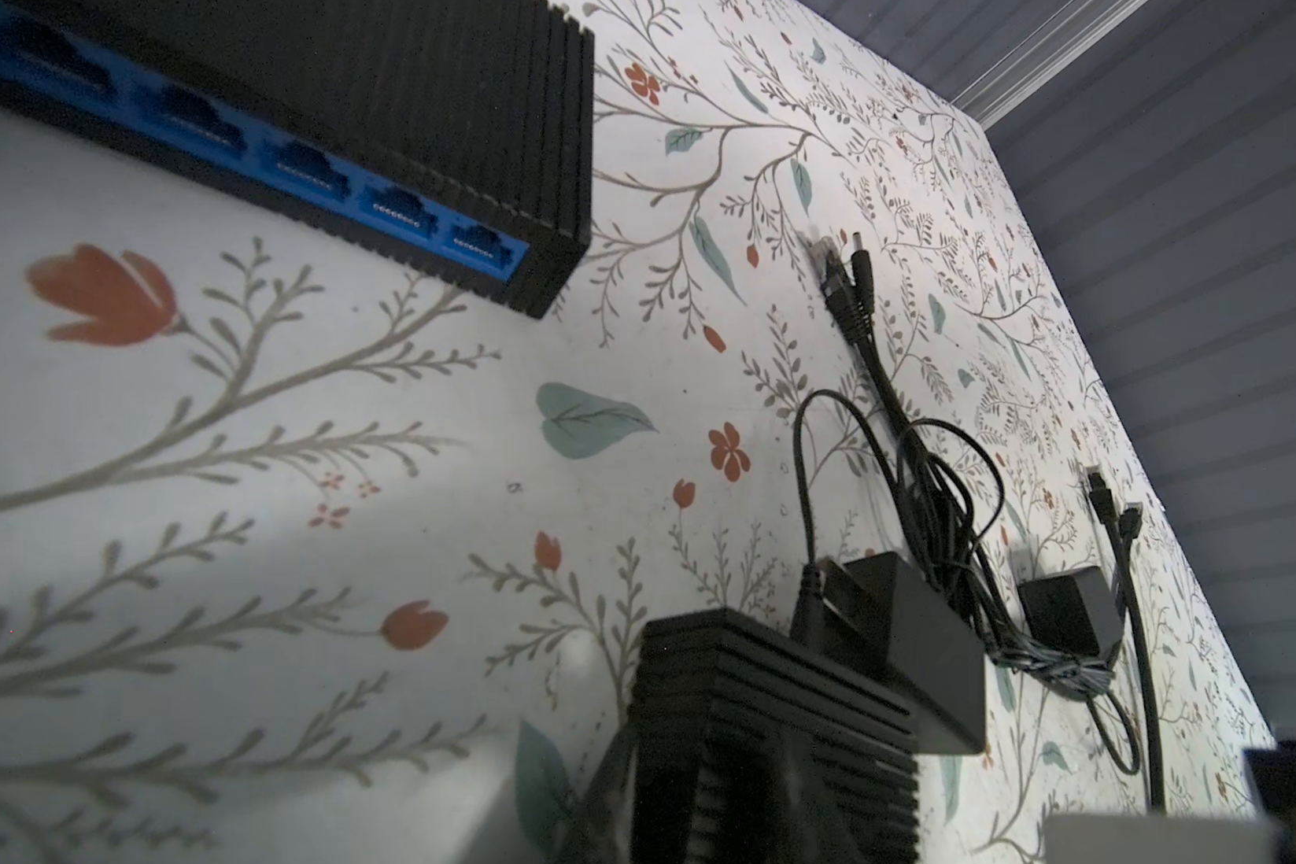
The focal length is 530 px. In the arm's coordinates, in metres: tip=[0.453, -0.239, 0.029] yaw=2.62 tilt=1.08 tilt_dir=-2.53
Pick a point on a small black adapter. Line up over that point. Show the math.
Small black adapter: at (894, 633)
Going straight down, the gripper lands at: (699, 764)
Gap right in the picture ≈ 0.059 m
Gap up in the picture ≈ 0.026 m
Picture right, in the arm's axes = (cos(yaw), sin(yaw)) = (cos(2.62), sin(2.62)) = (-0.867, 0.498)
Picture up, in the arm's axes = (-sin(yaw), cos(yaw)) = (-0.498, -0.867)
Move = gap right · picture right + gap up · picture up = 0.059 · (-0.867, 0.498) + 0.026 · (-0.498, -0.867) = (-0.064, 0.007) m
Goal = tip + move = (0.453, -0.239) + (-0.064, 0.007) = (0.389, -0.232) m
Length of the move = √((-0.064)² + 0.007²) = 0.064 m
Lined up before moving (within 0.02 m)? 0.064 ≥ 0.02, so no
